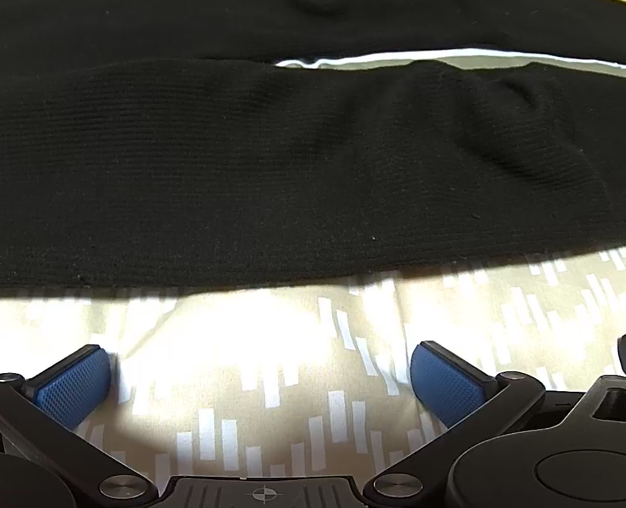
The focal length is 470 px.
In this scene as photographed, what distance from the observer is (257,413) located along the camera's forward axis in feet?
0.45

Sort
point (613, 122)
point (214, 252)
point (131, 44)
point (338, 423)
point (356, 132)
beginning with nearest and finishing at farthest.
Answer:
1. point (338, 423)
2. point (214, 252)
3. point (356, 132)
4. point (613, 122)
5. point (131, 44)

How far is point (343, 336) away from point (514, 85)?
0.15 meters

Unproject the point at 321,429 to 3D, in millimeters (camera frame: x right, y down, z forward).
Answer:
(4, 53, 136)

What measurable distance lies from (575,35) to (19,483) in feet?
1.30

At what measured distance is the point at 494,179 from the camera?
18.6 cm

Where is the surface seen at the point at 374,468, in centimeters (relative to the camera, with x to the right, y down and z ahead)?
(2.0, 6.5, 13.1)

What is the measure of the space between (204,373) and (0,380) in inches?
2.61

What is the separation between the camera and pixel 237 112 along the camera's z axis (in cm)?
18.8

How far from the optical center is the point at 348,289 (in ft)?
0.55

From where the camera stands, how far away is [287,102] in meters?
0.20

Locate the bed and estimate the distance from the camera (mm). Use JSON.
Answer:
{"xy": [256, 415], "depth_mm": 137}

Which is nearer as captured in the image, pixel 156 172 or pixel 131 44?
pixel 156 172

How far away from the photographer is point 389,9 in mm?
279

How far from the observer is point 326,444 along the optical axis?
0.13 metres

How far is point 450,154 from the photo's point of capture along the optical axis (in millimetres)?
190

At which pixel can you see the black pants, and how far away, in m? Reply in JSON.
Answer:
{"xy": [218, 177], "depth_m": 0.175}

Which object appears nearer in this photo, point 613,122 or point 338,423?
point 338,423

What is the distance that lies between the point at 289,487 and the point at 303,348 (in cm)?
8.6
